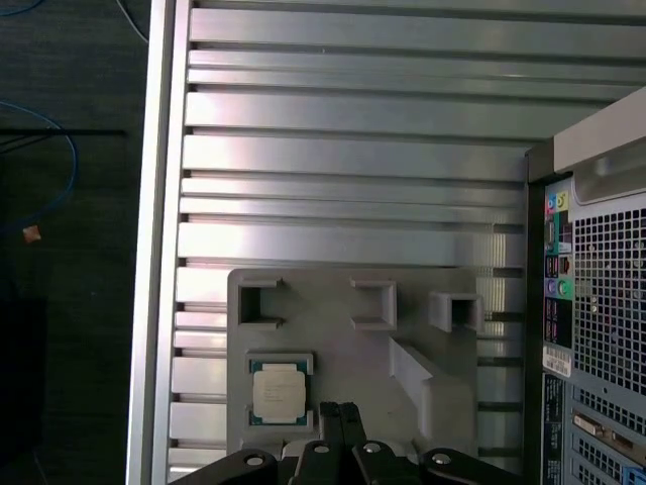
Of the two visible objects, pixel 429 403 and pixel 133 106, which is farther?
pixel 133 106

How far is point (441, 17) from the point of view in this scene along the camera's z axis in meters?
0.365

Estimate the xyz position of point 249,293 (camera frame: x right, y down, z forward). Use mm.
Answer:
(-62, 39, 336)

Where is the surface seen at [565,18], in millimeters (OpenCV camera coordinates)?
(224, -212, 366)

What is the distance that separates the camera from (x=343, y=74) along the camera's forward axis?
36.3cm

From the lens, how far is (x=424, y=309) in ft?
1.145

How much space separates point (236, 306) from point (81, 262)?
110.8 cm

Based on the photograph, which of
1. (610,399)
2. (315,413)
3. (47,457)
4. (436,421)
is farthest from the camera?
(47,457)

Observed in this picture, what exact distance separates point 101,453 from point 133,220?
0.692 meters

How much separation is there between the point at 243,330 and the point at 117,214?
3.393 ft

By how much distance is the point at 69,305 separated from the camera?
1.186 metres

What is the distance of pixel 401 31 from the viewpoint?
364 millimetres

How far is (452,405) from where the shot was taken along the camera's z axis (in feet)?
0.678

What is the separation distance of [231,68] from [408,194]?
199 millimetres

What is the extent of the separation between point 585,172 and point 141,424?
41.4 centimetres

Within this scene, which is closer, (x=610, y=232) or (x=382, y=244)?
(x=610, y=232)

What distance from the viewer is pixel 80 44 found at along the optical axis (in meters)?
1.228

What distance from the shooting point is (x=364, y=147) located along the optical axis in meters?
0.360

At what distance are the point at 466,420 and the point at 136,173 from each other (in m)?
1.230

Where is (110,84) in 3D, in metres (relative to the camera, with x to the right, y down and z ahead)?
(-0.660, -0.503, 1.221)

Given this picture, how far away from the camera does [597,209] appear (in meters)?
0.277

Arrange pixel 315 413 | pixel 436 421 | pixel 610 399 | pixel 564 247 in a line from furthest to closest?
pixel 315 413
pixel 564 247
pixel 610 399
pixel 436 421
